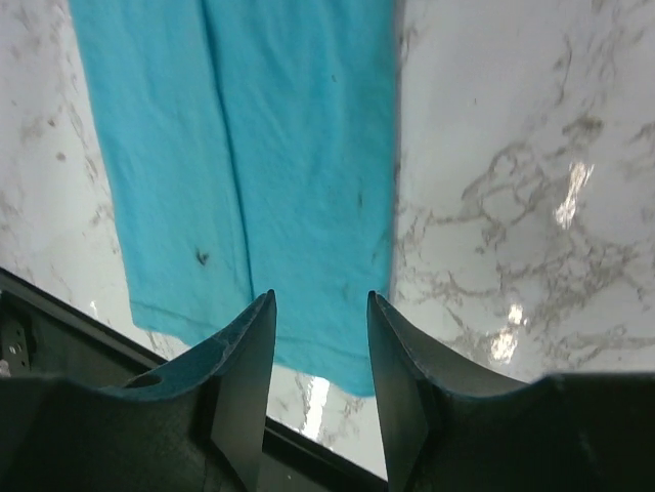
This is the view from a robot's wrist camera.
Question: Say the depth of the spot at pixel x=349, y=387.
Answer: Maybe 24.2 cm.

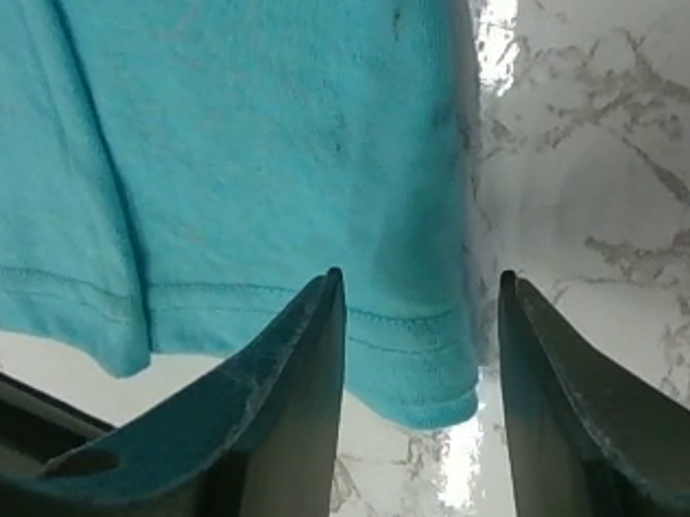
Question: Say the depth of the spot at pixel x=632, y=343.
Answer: Maybe 15.5 cm.

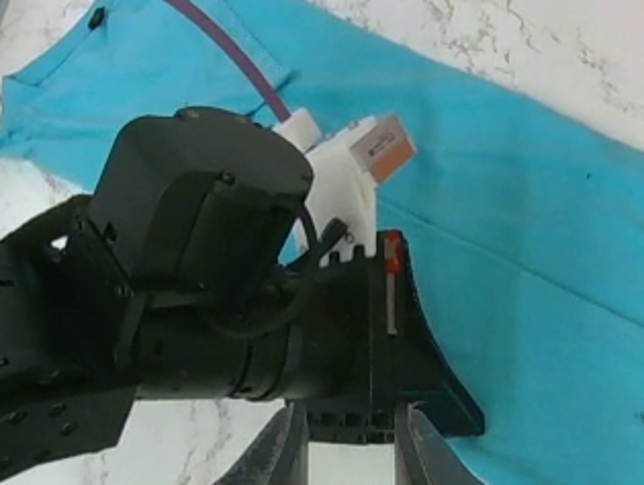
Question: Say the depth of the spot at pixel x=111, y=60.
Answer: Maybe 67.0 cm.

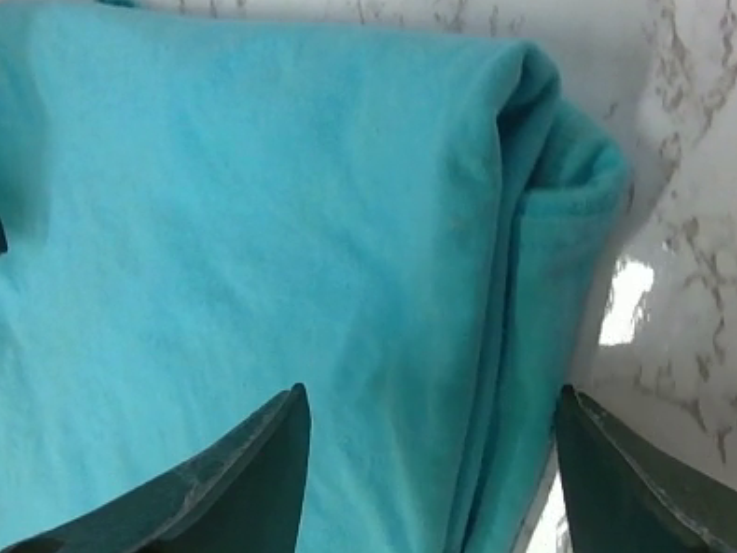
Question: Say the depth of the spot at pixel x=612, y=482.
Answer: Maybe 10.1 cm.

